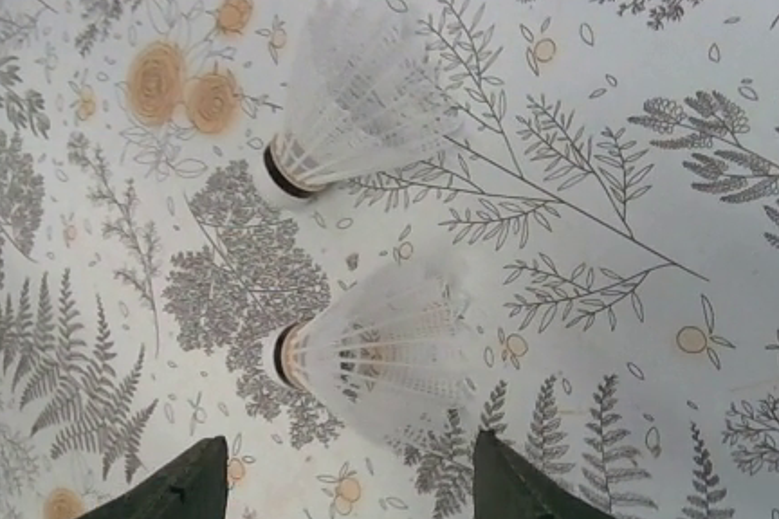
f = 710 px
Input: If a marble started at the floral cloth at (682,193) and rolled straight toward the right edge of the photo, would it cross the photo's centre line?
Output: no
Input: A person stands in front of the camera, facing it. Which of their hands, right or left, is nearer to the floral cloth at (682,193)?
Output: left
